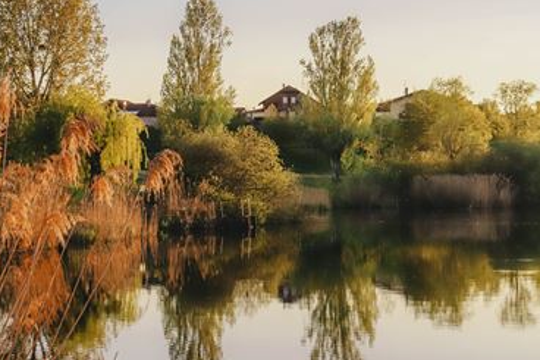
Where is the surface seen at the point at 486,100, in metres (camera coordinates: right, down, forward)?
(11.23, -4.12, 51.70)

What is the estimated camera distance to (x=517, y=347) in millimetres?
9761

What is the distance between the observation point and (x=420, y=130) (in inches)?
1595

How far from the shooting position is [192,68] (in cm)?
4469

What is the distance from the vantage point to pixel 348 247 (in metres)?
19.7

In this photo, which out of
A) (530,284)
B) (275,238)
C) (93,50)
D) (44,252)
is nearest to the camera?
(530,284)

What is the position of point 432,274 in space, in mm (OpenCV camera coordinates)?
(2561, 1490, 15649)

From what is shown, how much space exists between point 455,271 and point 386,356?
7.07 metres

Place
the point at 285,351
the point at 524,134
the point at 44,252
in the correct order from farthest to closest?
the point at 524,134 → the point at 44,252 → the point at 285,351

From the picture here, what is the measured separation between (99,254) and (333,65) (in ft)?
95.9

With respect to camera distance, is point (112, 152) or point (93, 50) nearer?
point (112, 152)

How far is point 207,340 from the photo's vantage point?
1007 cm

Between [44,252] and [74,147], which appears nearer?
[74,147]

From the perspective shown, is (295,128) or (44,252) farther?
(295,128)

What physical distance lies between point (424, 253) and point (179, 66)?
27.6 m

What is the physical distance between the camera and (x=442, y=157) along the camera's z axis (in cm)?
3406

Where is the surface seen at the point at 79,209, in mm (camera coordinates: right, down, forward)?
(-3825, 591, 19386)

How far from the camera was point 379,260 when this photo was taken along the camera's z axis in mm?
17451

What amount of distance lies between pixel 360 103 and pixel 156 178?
40.3m

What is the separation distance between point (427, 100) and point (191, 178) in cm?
1933

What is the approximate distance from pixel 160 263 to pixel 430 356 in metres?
8.34

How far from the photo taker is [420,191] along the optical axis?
32.2m

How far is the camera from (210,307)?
12129mm
